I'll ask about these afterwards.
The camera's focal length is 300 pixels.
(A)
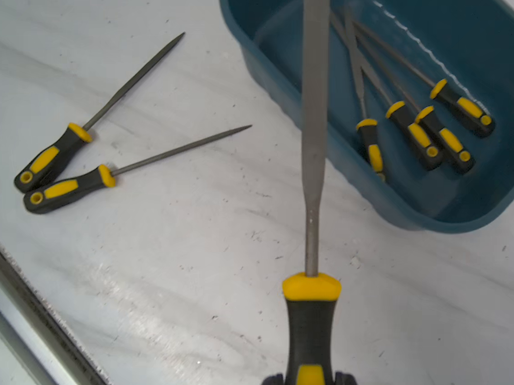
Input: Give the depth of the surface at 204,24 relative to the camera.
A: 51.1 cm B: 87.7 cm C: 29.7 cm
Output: C: 29.7 cm
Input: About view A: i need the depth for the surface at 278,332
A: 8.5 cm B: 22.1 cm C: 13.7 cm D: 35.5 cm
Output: B: 22.1 cm
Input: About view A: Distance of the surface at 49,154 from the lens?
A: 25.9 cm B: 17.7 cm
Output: A: 25.9 cm
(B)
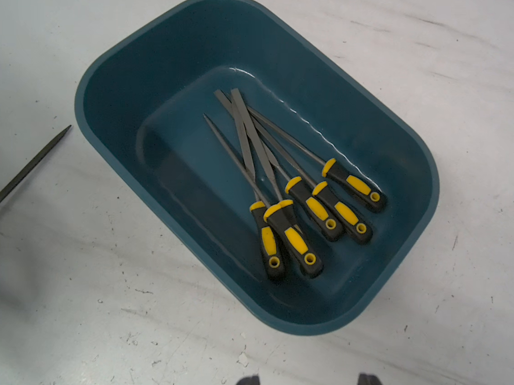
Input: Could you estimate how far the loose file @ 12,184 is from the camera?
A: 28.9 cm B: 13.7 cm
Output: A: 28.9 cm
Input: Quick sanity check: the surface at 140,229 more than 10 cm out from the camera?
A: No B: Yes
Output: B: Yes
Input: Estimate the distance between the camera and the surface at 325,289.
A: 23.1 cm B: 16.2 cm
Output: A: 23.1 cm
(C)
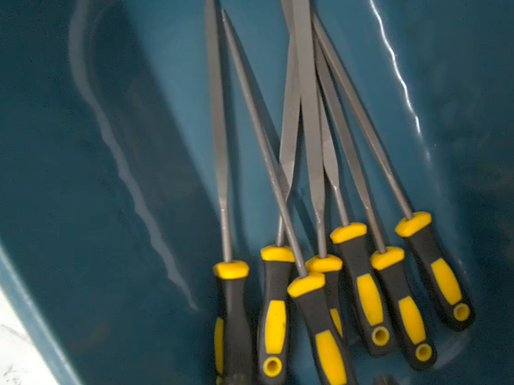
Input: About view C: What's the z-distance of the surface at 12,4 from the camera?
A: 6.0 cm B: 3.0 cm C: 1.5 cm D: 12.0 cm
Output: D: 12.0 cm
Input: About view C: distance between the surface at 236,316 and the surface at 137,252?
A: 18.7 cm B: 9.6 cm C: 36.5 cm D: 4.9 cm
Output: D: 4.9 cm
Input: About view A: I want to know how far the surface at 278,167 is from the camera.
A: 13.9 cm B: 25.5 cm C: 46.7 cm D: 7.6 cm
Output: B: 25.5 cm
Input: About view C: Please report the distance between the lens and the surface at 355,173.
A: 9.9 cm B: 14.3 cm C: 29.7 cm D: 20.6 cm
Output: B: 14.3 cm
